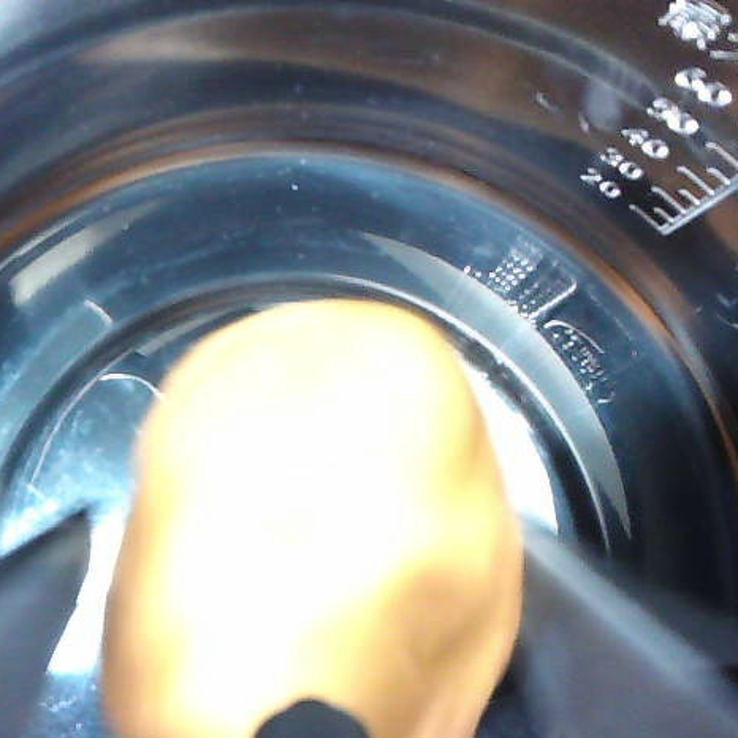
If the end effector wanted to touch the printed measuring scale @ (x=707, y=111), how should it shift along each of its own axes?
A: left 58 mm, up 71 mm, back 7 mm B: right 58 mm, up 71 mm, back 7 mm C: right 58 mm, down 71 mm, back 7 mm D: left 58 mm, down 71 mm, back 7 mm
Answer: B
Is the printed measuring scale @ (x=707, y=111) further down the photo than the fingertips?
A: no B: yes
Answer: A
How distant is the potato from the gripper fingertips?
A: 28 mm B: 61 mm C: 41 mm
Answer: C
